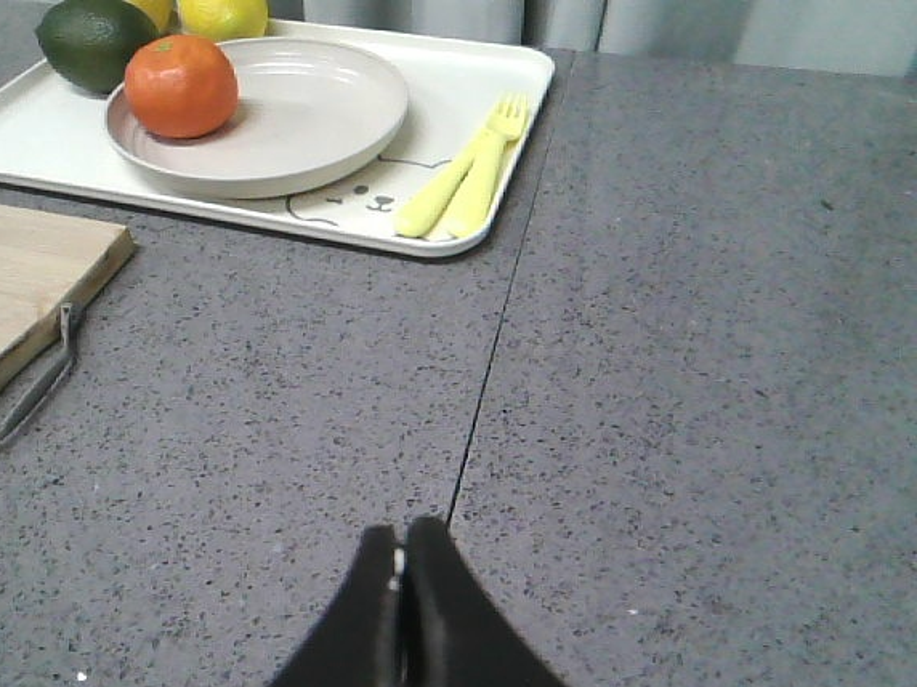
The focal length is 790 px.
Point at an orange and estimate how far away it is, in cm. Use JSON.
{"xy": [181, 79], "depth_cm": 50.0}
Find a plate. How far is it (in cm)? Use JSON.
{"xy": [324, 104], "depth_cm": 58.0}
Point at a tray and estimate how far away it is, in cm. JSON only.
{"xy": [36, 135], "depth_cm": 55.2}
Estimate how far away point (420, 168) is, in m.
0.512
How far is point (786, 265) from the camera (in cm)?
44.0
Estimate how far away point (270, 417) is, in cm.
36.6
